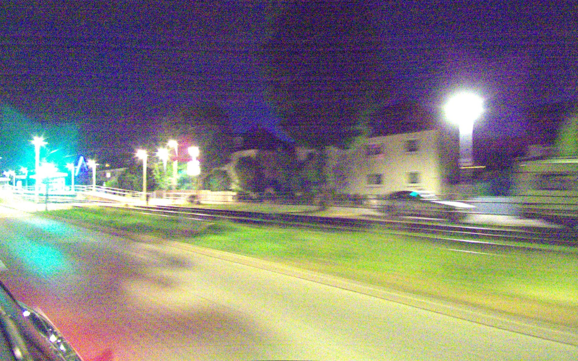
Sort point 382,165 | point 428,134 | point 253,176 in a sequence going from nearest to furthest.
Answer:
1. point 428,134
2. point 382,165
3. point 253,176

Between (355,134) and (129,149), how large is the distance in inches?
810

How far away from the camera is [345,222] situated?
1201cm

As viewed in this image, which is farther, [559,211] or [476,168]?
[476,168]

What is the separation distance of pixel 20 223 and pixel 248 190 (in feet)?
70.9

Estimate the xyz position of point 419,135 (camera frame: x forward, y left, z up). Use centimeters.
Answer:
(2717, -1220, 388)

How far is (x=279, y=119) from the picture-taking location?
19.9 meters

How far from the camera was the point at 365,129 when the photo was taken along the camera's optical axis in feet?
54.6

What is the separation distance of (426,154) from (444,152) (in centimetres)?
334

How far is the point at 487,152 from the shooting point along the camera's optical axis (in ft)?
200

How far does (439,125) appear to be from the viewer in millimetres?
25745

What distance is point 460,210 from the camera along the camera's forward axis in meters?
12.1

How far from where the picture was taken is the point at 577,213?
10.2 m

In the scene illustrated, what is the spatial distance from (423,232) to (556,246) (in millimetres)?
3214

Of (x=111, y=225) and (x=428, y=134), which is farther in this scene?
(x=428, y=134)

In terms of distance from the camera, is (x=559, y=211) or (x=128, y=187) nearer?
(x=559, y=211)

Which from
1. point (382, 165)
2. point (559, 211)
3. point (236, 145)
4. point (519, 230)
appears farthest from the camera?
point (236, 145)

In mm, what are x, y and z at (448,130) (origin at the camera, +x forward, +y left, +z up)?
(27735, -15147, 4413)

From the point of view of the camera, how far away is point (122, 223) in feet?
35.2

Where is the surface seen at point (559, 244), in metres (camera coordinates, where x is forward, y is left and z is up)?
(7.22, -6.61, -1.52)

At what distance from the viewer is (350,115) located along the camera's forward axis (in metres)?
17.6

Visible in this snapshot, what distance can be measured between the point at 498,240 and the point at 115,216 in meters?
15.1

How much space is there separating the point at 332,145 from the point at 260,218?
6.18 meters
